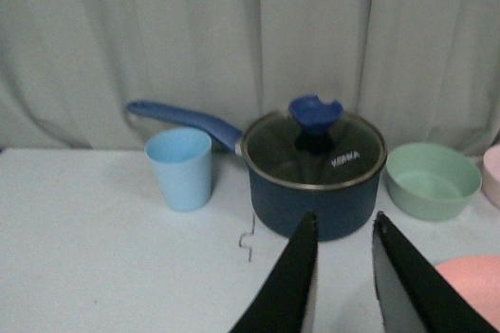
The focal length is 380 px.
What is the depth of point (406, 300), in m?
0.07
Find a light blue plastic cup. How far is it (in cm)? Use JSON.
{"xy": [177, 153], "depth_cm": 47.3}
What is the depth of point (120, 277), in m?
0.39
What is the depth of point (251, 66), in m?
0.48
